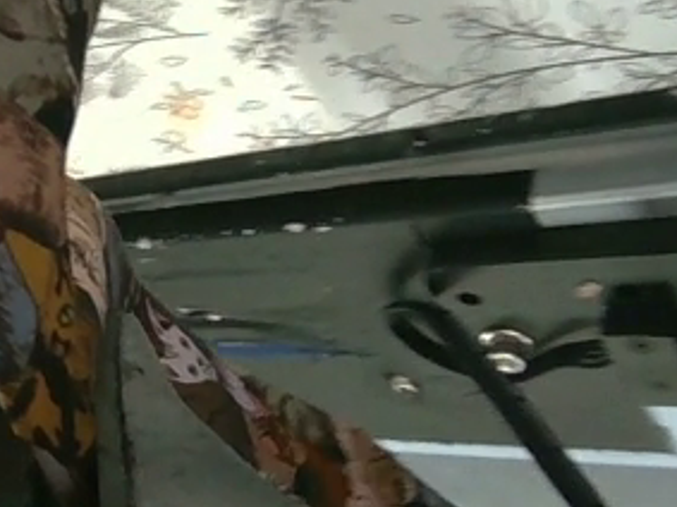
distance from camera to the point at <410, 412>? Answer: The depth is 0.371 meters.
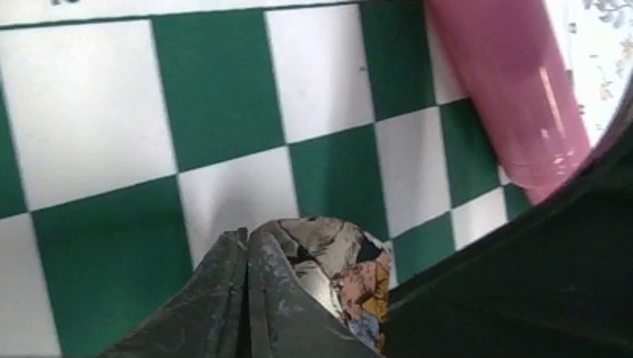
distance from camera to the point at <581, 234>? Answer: The depth is 0.170 meters.
